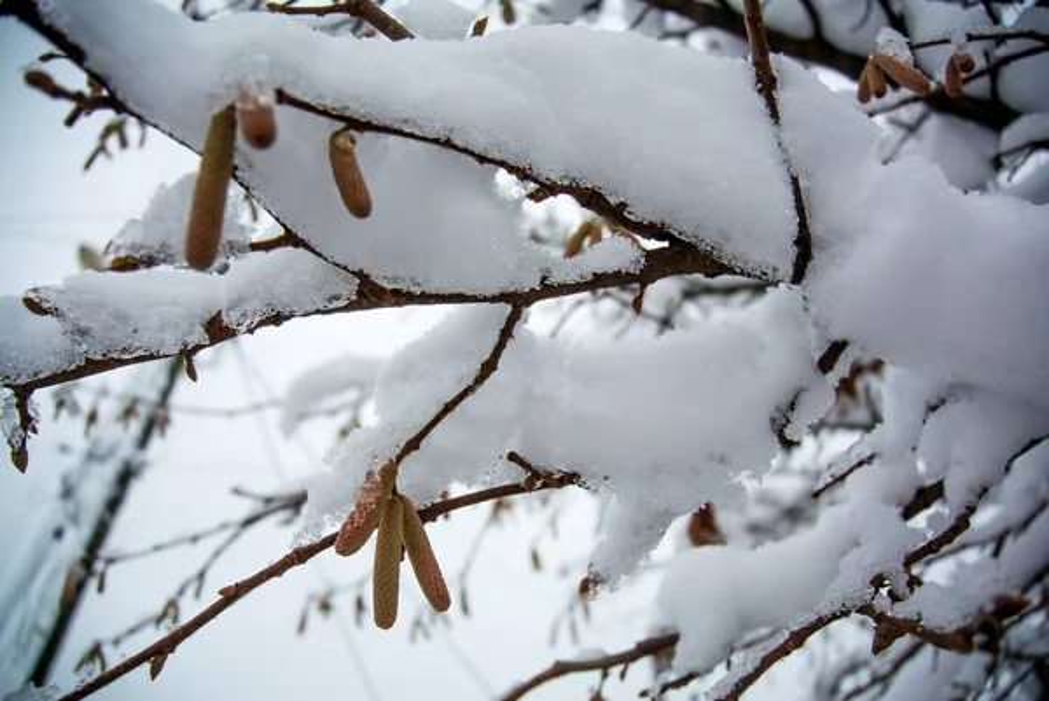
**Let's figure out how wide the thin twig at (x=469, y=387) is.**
0.2 cm

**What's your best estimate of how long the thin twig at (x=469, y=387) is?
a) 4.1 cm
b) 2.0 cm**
a

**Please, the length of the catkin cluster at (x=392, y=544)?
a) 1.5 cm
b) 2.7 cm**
b

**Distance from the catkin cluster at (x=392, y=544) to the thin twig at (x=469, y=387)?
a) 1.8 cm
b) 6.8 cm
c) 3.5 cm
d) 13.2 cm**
c

